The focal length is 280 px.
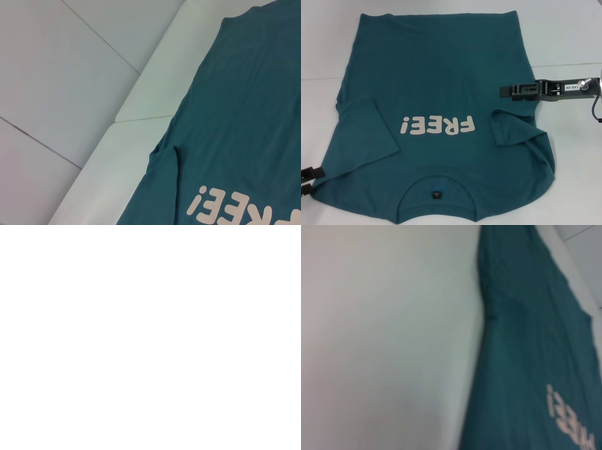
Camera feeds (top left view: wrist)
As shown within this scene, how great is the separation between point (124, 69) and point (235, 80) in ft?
1.756

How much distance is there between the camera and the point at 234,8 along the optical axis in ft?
2.545

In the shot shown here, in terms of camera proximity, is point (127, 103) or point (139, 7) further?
point (139, 7)

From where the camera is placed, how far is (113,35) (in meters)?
0.988

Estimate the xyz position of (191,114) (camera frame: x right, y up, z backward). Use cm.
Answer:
(8.0, -0.2, -60.0)

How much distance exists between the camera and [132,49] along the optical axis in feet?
3.405

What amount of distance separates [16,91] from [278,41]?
674mm

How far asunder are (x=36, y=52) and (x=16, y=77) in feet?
0.304

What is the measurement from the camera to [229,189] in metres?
0.411

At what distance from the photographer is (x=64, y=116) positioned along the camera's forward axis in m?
0.884

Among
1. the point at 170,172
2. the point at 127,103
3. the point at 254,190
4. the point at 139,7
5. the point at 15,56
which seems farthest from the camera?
the point at 139,7

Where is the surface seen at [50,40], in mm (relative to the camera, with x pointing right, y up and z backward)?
(-305, 219, -859)

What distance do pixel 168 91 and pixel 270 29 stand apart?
28.2 centimetres

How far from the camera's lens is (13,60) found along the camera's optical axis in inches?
31.37

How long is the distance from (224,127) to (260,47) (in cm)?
19.0

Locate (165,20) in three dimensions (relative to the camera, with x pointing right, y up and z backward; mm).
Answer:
(50, 371, -1125)

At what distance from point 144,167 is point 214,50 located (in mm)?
324

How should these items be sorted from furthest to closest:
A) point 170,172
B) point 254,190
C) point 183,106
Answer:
1. point 183,106
2. point 170,172
3. point 254,190

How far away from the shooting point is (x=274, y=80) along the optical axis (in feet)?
1.585

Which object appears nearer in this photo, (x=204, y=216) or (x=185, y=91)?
(x=204, y=216)

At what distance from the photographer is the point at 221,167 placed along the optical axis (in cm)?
44.9

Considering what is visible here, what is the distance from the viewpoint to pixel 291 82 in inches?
17.78

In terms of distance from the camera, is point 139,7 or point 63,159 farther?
point 139,7
